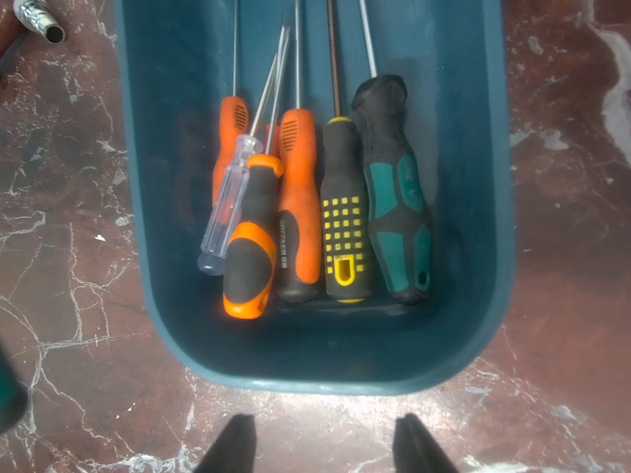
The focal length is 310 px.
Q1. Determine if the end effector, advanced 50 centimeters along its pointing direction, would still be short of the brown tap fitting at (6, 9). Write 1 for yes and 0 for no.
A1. 0

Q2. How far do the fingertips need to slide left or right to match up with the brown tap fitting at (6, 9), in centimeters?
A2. 24.7 centimeters left

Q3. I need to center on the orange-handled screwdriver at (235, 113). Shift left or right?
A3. Left

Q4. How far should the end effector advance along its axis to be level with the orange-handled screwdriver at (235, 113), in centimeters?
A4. 14.3 centimeters

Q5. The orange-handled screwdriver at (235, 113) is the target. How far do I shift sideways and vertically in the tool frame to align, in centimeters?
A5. 5.5 centimeters left, then 7.3 centimeters up

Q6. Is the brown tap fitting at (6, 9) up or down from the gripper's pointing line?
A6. Up

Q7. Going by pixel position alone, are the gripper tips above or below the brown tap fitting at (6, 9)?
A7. Below

